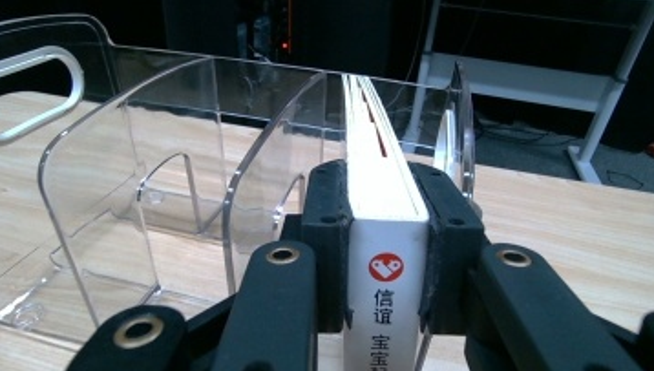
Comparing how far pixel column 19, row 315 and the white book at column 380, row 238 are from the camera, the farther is pixel column 19, row 315.
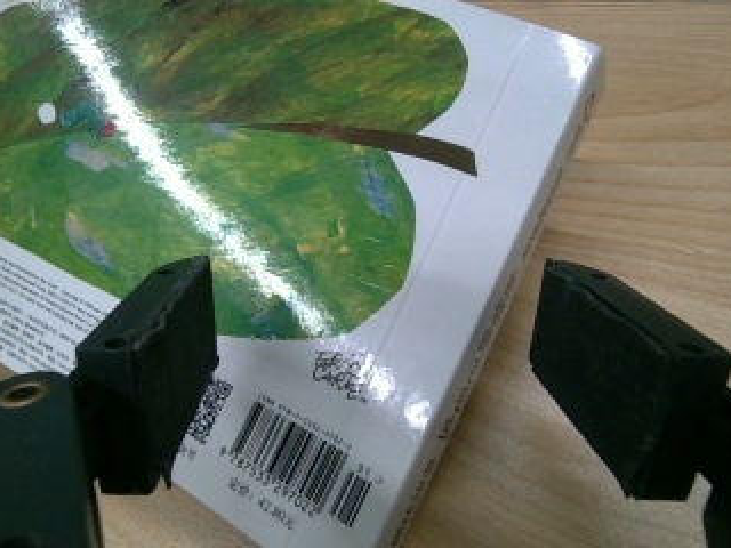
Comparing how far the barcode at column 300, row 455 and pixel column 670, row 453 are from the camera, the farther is the barcode at column 300, row 455.
